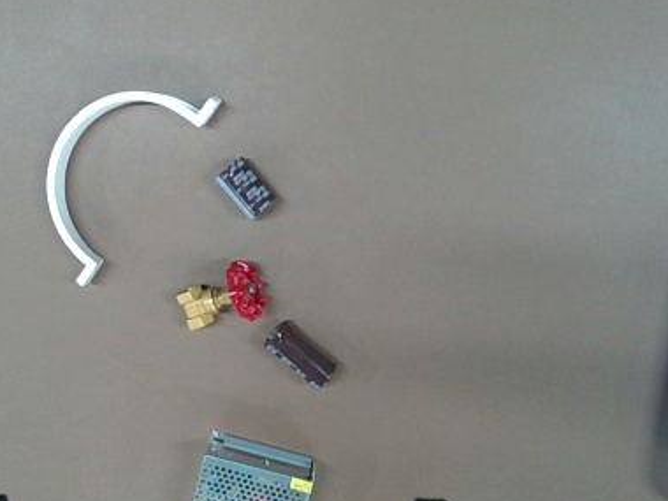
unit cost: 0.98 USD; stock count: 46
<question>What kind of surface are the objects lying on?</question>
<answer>A plain brownish-grey flat surface</answer>
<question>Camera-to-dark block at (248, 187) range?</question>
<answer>approx. 22.2 inches</answer>
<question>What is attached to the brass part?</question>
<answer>A red handwheel is attached to the brass part.</answer>
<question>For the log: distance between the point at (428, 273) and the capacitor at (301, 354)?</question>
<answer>approx. 5.1 inches</answer>
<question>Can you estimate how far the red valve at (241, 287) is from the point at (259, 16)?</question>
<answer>approx. 8.9 inches</answer>
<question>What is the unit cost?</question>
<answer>0.98 USD</answer>
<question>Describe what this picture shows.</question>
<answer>Several hardware parts are spread out on a plain brown surface, including a white curved piece, a brass valve with a red handwheel, two small dark parts and a perforated metal box.</answer>
